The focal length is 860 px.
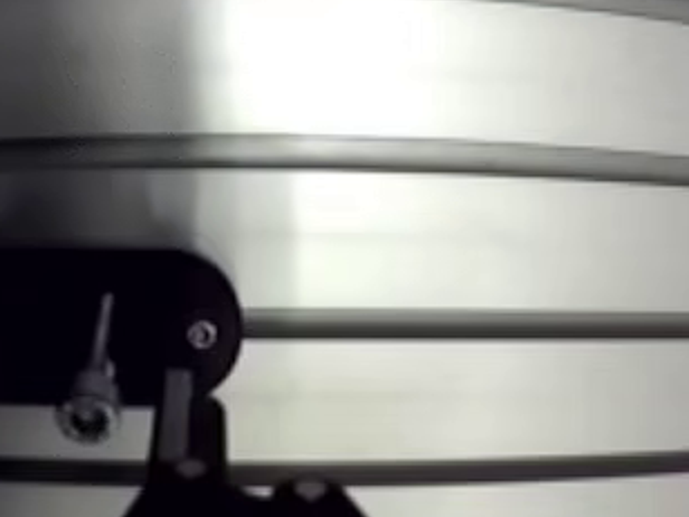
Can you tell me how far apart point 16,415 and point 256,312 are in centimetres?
8.0

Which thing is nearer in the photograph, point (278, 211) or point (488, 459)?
point (278, 211)

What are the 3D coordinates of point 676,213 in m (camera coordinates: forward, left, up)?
(0.255, -0.105, 0.015)

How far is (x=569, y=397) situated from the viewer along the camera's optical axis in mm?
267

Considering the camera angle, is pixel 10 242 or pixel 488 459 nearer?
pixel 10 242

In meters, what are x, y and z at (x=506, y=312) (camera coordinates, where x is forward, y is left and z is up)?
(0.263, -0.050, -0.016)

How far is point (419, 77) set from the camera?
234mm

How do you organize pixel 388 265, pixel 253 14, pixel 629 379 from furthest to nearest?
pixel 629 379
pixel 388 265
pixel 253 14

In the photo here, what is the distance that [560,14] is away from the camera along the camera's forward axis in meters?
0.234

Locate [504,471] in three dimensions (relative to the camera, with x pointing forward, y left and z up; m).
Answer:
(0.277, -0.054, -0.069)

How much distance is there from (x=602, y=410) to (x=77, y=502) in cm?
17.3

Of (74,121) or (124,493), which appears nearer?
(74,121)

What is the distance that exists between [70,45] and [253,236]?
7.4 cm

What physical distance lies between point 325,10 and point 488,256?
0.277 ft

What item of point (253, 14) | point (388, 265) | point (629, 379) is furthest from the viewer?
point (629, 379)

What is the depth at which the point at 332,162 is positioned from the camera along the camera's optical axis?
24.3 centimetres

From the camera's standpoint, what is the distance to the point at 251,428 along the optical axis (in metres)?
0.256

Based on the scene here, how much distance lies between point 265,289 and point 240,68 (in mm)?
63

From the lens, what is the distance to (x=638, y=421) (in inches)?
10.75

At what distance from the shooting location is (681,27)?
0.786 ft

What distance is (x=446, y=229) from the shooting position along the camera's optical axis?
0.247 meters

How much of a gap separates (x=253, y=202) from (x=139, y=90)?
4.4 cm

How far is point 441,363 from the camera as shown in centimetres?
25.8
